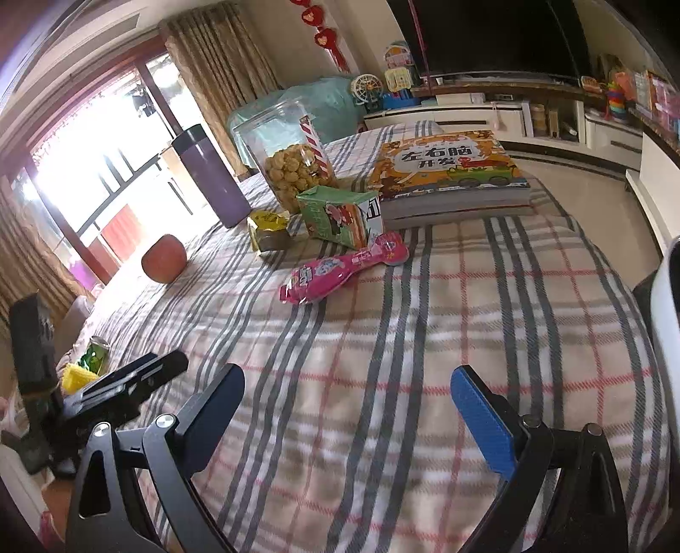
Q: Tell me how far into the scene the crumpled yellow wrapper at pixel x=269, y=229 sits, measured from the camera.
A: ~26.0 centimeters.
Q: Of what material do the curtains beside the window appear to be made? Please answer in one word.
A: Fabric
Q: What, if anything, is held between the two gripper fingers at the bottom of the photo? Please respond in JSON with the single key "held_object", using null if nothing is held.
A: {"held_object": null}
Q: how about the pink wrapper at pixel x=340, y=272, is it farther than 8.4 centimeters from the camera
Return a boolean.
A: True
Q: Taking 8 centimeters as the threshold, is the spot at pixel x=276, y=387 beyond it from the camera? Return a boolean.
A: True
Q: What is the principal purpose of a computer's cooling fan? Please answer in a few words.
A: To prevent components from overheating
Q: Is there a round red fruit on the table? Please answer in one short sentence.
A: Yes, there is a round red fruit on the table.
